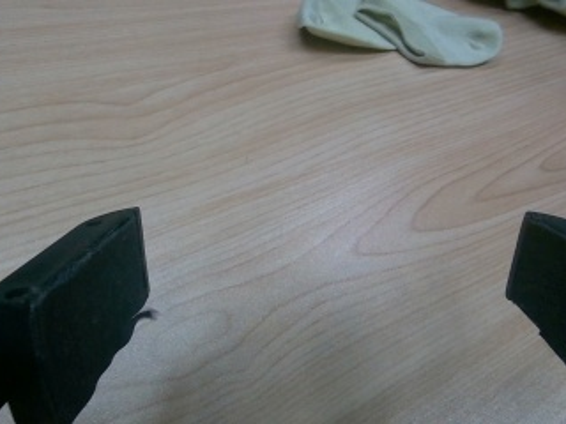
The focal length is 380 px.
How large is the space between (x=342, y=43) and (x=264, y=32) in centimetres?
5.1

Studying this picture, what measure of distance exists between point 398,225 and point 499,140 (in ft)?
0.30

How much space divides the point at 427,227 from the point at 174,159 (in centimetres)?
11.0

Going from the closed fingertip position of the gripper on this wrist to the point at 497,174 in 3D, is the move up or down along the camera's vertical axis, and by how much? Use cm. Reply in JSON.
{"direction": "up", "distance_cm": 2.5}

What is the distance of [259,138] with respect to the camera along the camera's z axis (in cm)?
18.0

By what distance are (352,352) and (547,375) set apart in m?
0.07

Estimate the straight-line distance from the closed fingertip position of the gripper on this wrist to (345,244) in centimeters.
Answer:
3.7

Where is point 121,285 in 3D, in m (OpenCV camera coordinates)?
(-0.034, 0.015, 0.080)

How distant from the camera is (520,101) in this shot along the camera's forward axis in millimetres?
228

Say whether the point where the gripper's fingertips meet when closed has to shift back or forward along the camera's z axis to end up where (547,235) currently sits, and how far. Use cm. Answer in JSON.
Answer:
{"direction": "back", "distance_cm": 3.2}

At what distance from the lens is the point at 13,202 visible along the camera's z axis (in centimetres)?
14.2

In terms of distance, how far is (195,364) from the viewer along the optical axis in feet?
0.37

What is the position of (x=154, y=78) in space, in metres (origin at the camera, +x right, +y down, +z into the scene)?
(-0.067, -0.070, 0.201)

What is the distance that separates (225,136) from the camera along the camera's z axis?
17.8 centimetres

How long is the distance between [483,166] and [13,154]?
0.21 m

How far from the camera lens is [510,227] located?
0.16 m

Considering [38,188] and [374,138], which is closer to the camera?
[38,188]

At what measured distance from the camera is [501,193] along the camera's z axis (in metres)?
0.17

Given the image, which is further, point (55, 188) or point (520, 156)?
point (520, 156)

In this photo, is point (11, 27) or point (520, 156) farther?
point (11, 27)

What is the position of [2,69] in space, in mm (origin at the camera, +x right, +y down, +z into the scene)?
(-140, -71, 192)

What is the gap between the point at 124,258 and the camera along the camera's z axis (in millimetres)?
81

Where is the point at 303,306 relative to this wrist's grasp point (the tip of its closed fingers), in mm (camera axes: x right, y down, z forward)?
(-6, 25, 16)

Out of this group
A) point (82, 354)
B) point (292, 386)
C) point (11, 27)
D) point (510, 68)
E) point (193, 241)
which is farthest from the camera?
point (510, 68)

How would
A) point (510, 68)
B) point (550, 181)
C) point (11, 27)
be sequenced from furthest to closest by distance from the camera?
point (510, 68) → point (11, 27) → point (550, 181)

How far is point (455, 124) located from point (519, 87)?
0.238 ft

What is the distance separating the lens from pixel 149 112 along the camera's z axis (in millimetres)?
183
